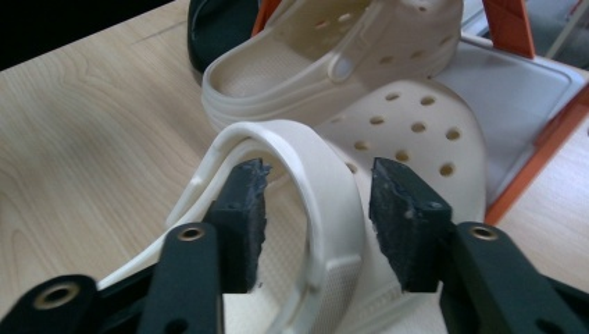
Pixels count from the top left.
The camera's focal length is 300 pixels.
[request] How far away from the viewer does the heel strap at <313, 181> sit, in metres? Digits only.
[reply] 0.097
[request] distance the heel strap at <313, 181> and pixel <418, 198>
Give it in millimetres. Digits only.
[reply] 33
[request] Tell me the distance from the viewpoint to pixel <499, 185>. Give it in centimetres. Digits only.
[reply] 21.1
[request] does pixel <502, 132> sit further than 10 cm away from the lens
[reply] Yes
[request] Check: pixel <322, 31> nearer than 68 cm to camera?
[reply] Yes
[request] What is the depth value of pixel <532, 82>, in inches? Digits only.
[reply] 11.0
